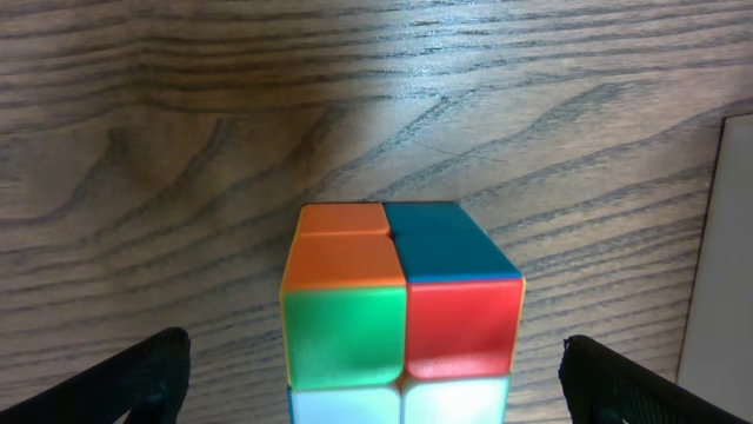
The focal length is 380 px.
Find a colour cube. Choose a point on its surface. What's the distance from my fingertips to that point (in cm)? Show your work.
Where the fingertips would meet: at (374, 348), depth ≈ 9.5 cm
Colour cube: at (401, 292), depth ≈ 7.7 cm
Forward = object depth − fingertip depth = 7.7 − 9.5 = -1.8 cm
Right of the fingertips ≈ 0.6 cm
Down from the fingertips ≈ -1.8 cm
Distance = √(forward² + right² + down²) = √((-1.8)² + 0.6² + (-1.8)²) = 2.6 cm
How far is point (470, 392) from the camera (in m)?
0.087
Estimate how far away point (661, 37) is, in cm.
11.2
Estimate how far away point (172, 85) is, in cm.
10.6
